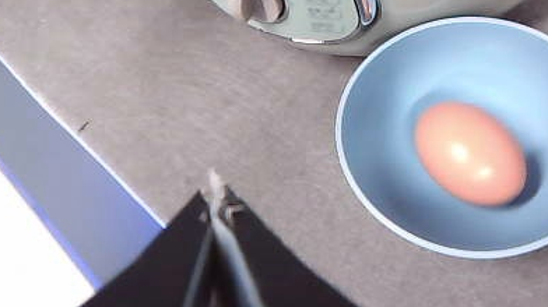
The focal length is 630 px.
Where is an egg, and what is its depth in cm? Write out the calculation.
Location: (467, 151)
Endpoints: (426, 110), (514, 198)
Size in pixels = √((514 - 426)² + (198 - 110)²) = 124 px
True size ≈ 5.8 cm
Distance = focal length × true size / size in pixels = 630 × 5.8 / 124 = 29.5 cm
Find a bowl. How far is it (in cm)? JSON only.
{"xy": [505, 67], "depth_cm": 32.8}
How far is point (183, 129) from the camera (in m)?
0.41
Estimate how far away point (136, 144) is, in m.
0.41
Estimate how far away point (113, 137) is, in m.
0.42
